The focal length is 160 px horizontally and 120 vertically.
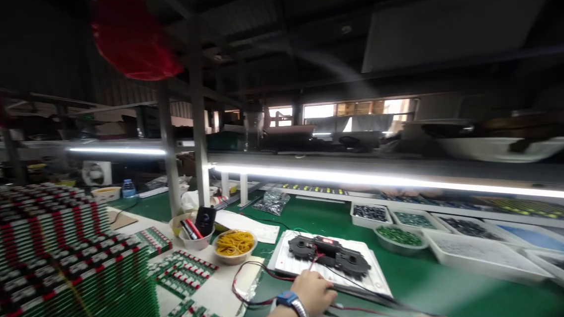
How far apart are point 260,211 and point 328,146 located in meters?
0.60

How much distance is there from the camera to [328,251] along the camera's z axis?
0.50 metres

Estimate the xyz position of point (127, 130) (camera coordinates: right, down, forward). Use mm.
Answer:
(-782, -187, 710)

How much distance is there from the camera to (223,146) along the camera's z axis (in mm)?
573

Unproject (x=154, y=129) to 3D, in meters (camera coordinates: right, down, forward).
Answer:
(-0.569, -0.171, 0.636)

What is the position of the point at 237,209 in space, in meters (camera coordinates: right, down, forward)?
(-0.252, 0.376, 0.849)

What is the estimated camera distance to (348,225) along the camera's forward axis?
2.571 feet

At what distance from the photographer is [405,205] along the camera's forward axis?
868 mm

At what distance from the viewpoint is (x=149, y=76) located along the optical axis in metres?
0.37

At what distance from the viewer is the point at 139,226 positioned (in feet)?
1.99

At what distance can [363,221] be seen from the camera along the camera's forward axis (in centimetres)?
71.6

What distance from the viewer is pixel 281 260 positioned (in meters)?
0.48

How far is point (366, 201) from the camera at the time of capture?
2.917 ft

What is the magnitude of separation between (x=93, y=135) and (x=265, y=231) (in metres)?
1.12

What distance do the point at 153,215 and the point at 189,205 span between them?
302 millimetres
